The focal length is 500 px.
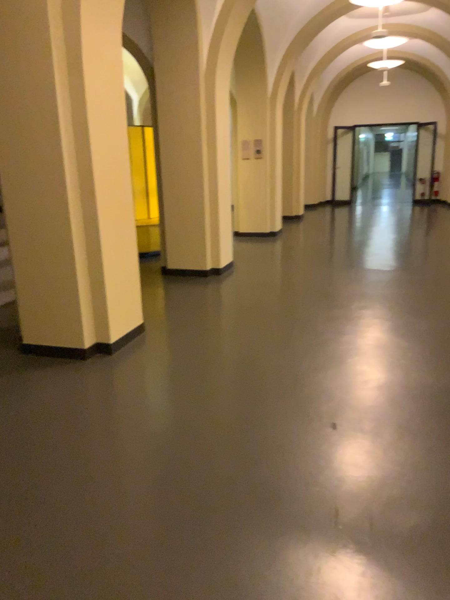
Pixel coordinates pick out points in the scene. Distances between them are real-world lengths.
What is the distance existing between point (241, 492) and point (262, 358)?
1.53 metres

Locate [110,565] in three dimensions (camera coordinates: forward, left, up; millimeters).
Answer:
(1795, 406, -969)

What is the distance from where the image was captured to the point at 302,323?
4.32 metres

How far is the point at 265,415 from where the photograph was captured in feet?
9.26

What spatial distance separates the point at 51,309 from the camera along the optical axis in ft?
12.0

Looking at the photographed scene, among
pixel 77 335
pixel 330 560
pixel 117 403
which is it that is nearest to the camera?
pixel 330 560

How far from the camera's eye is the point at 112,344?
3.90 meters

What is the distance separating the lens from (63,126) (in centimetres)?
330

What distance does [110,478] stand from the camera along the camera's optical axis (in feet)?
7.48

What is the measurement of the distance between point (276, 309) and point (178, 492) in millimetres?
2733

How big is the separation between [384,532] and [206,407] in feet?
4.11

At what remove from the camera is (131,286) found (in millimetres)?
4137

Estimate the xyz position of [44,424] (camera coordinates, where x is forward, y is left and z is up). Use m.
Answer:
(2.77, 0.99, -0.72)

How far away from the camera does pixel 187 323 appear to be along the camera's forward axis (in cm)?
443

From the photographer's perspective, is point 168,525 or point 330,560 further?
point 168,525

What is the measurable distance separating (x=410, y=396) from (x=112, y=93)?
2800mm

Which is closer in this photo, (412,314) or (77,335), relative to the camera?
(77,335)

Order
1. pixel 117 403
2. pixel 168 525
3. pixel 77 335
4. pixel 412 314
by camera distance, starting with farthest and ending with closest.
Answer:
1. pixel 412 314
2. pixel 77 335
3. pixel 117 403
4. pixel 168 525

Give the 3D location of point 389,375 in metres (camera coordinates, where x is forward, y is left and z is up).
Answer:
(3.31, -1.09, -0.54)

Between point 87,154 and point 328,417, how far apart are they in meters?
2.34

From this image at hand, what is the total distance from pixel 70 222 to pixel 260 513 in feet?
7.61

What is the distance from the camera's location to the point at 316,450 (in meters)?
2.47

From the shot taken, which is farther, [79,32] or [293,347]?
[293,347]
